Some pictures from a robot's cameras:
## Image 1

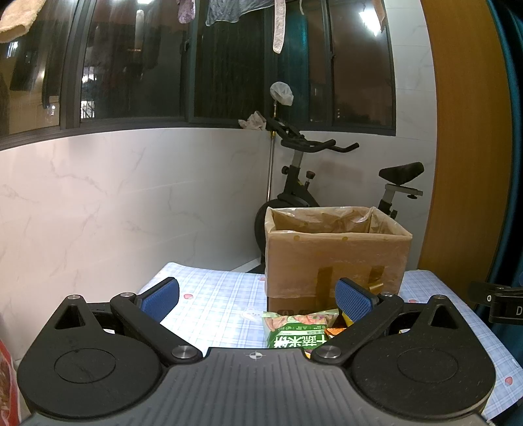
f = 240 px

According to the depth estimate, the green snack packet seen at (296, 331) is thirty-four centimetres from the camera.
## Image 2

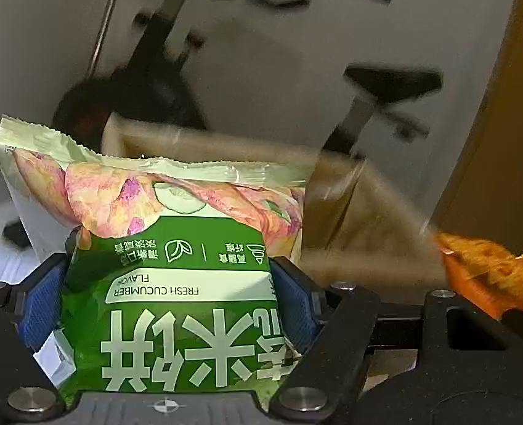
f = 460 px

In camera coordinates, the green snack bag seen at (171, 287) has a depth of twelve centimetres.
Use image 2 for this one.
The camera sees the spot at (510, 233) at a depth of seventy-three centimetres.
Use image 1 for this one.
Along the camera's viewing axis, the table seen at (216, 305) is fifty-eight centimetres out.
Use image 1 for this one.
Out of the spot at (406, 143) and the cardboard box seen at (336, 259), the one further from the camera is the spot at (406, 143).
